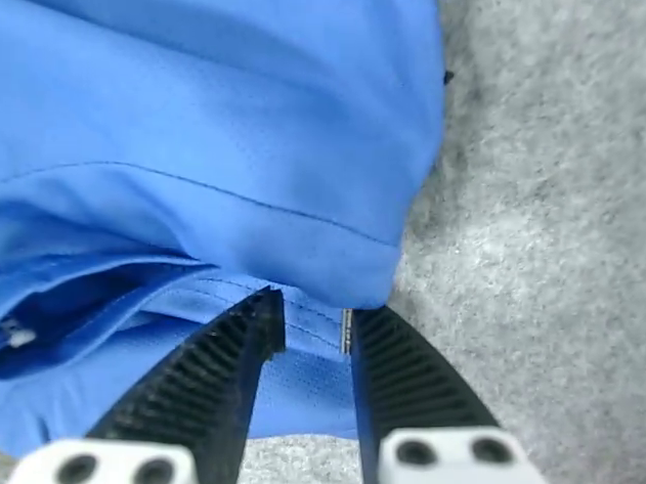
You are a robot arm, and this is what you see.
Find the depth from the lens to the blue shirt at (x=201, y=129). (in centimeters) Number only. 10.6
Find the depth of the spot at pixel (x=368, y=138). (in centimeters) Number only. 10.8
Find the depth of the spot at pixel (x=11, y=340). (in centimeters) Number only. 13.0
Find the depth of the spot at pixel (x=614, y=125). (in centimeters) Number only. 12.2
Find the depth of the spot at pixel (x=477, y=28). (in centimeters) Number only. 11.3
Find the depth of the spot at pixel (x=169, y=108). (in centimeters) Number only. 10.6
